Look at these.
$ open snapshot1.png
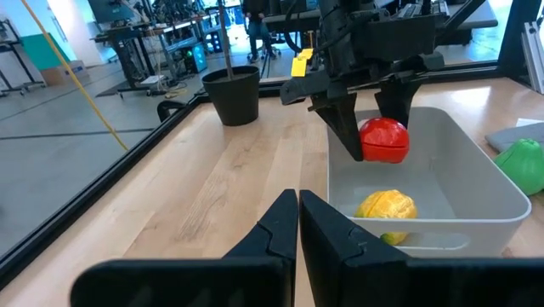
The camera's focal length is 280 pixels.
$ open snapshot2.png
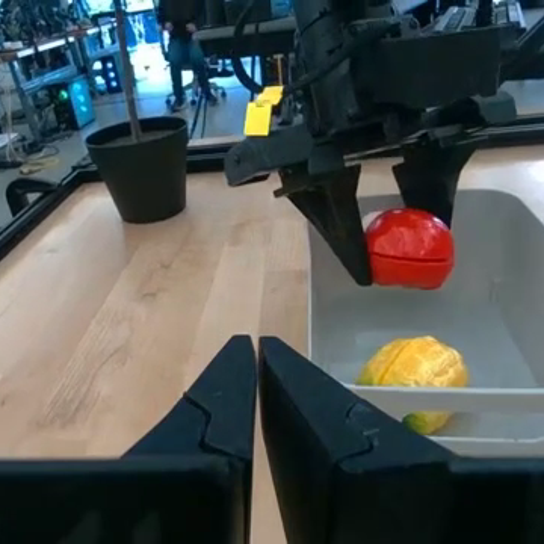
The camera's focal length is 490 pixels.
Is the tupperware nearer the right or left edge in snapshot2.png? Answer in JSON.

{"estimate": "right"}

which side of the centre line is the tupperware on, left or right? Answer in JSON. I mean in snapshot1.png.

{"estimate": "right"}

